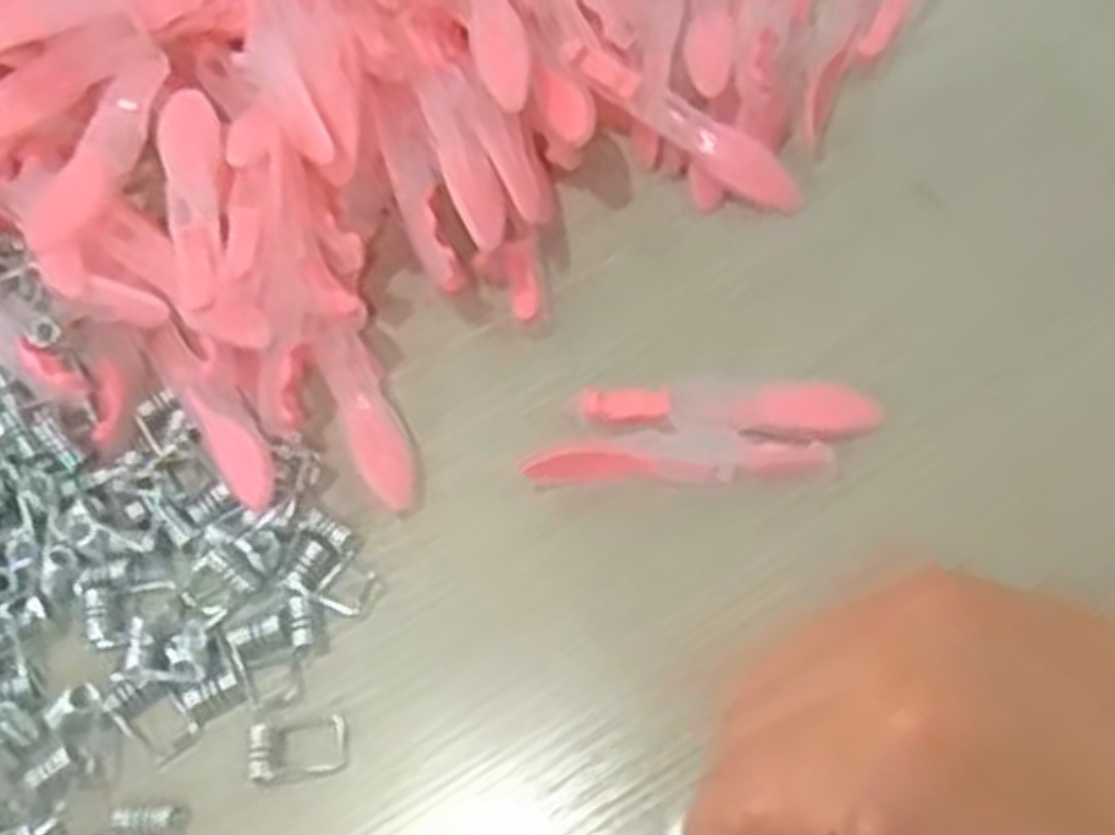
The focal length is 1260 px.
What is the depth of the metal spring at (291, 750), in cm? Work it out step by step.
Edges: (245, 755), (350, 745)
Real span: about 2.5 cm
Span in the image = sqrt((350 - 245)^2 + (755 - 745)^2) = 105 px
Distance = focal length * real span / span in the image = 1260 * 2.5 / 105 = 30.0 cm
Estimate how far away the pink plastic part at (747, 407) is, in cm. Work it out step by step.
Edges: (580, 411), (882, 411)
Real span: about 8.0 cm
Span in the image = 882 - 580 = 302 px
Distance = focal length * real span / span in the image = 1260 * 8.0 / 302 = 33.4 cm
